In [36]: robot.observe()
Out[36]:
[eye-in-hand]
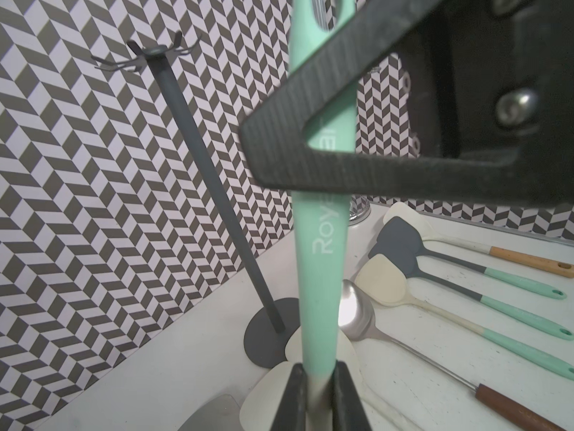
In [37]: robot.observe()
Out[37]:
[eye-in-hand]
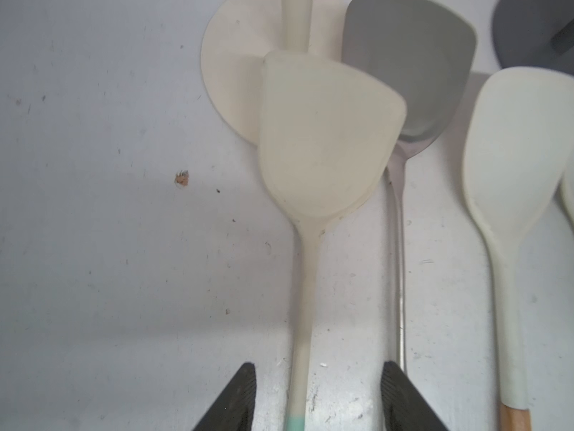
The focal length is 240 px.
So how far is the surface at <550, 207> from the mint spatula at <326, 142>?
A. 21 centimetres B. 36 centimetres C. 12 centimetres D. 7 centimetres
A.

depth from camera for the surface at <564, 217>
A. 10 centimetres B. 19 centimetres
B.

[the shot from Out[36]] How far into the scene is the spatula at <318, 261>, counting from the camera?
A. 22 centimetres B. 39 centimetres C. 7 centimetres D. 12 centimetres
C.

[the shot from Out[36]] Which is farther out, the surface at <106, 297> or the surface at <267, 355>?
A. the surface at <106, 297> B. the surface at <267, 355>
A.

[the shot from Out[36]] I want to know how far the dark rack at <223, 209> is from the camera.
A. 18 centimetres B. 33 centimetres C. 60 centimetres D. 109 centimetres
B.

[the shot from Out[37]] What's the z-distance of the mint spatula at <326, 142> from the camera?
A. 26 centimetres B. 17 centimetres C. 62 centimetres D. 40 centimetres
B.

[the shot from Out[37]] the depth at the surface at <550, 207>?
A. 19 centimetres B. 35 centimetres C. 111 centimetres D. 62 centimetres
A.

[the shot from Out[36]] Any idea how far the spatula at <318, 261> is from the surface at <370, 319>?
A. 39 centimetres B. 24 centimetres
A.

